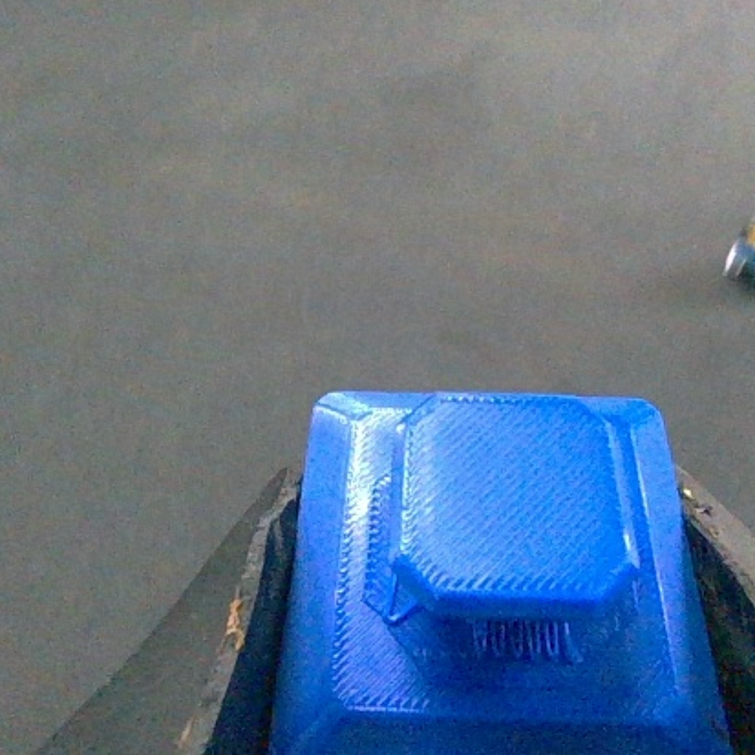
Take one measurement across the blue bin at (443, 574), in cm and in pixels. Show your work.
Actual size: about 4.3 cm
Edges: (295, 574), (691, 574)
Apparent size = 691 - 295 = 396 px
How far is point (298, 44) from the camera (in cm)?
68.5
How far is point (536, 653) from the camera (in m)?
0.070
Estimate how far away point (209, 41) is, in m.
0.692
